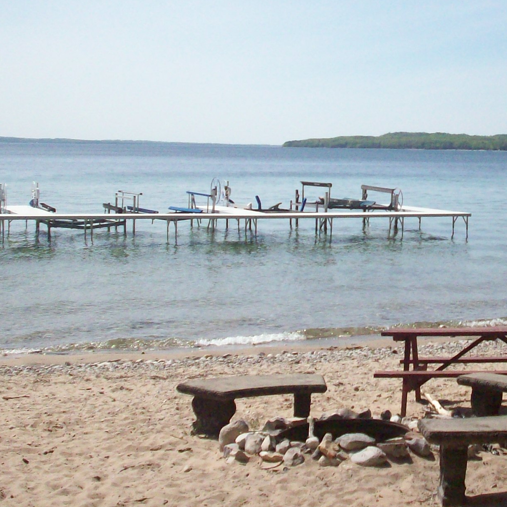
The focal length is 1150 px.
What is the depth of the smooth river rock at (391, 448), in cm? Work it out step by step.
Opposite edges: (376, 446), (407, 446)
True size ≈ 21.0 cm
Apparent size = 407 - 376 = 31 px
Distance = focal length * true size / apparent size = 1150 * 21.0 / 31 = 779.0 cm
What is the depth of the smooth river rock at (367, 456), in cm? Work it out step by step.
Opposite edges: (349, 456), (386, 456)
True size ≈ 24.0 cm
Apparent size = 386 - 349 = 37 px
Distance = focal length * true size / apparent size = 1150 * 24.0 / 37 = 745.9 cm
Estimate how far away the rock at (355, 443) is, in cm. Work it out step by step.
Opposite edges: (336, 443), (375, 440)
True size ≈ 26.9 cm
Apparent size = sqrt((375 - 336)^2 + (443 - 440)^2) = 39 px
Distance = focal length * true size / apparent size = 1150 * 26.9 / 39 = 793.2 cm
